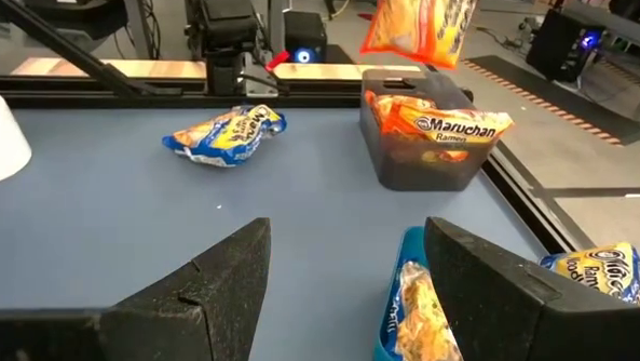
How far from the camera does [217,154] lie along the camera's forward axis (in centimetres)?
40.9

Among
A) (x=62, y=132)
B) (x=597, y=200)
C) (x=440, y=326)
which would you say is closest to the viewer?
(x=440, y=326)

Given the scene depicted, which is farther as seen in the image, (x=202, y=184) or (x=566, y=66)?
(x=566, y=66)

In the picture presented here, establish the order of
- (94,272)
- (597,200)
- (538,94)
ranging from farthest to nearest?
(538,94), (597,200), (94,272)

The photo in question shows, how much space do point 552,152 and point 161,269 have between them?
2287 millimetres

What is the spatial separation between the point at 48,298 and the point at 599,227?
6.517 ft

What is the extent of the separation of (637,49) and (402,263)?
3627 mm

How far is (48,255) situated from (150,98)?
27.8cm

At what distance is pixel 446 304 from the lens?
0.092 metres

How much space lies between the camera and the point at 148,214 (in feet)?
1.237

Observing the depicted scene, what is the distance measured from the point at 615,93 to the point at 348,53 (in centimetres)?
208.0

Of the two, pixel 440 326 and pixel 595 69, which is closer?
pixel 440 326

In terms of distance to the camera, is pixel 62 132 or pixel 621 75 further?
pixel 621 75

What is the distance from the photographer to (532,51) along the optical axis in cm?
305.2

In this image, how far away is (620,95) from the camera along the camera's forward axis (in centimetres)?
264.1

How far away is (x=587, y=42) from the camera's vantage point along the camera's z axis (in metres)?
2.694

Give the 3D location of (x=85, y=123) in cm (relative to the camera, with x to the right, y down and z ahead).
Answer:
(-32.6, -7.9, 49.2)

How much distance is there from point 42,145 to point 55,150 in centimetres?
2.4

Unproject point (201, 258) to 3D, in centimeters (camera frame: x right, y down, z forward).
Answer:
(-2.6, 1.7, 7.9)

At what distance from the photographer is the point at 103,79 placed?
0.499 meters

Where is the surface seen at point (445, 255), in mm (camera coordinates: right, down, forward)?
(33, 19, 92)

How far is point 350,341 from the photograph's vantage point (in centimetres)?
29.3

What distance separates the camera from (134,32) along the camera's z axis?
58.84 inches
